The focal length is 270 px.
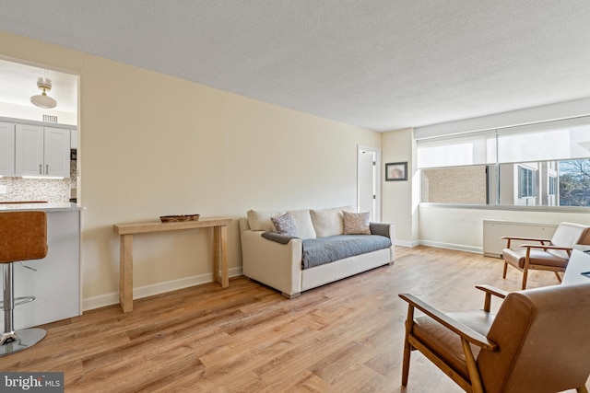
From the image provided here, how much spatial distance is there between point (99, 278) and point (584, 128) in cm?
678

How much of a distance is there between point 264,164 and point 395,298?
252 cm

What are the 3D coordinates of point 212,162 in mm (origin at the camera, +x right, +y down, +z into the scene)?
(-1083, -448, 3506)

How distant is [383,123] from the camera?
539 centimetres

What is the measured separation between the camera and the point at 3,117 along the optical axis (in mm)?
4125

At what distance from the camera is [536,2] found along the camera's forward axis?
1.94 meters

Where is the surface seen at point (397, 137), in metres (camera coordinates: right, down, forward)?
(2.29, -1.31, 5.95)

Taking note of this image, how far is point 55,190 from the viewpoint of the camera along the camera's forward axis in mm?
4773

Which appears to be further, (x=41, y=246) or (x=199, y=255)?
(x=199, y=255)

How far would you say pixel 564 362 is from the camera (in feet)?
3.60

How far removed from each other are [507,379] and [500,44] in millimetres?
2798

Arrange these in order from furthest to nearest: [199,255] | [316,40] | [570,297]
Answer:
[199,255], [316,40], [570,297]

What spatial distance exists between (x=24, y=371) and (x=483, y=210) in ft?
20.8

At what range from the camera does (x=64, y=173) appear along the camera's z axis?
15.5ft

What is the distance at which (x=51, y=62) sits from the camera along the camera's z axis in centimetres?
250

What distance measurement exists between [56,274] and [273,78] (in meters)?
2.99

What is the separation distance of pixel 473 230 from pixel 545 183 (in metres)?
1.34

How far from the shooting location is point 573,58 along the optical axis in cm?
275

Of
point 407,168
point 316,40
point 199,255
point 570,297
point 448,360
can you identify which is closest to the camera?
point 570,297

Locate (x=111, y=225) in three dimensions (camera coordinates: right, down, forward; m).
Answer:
(-1.92, 0.30, 2.79)

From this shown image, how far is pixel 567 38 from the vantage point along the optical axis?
2.38 metres

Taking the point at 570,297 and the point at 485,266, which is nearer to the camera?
the point at 570,297

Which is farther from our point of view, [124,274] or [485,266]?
[485,266]
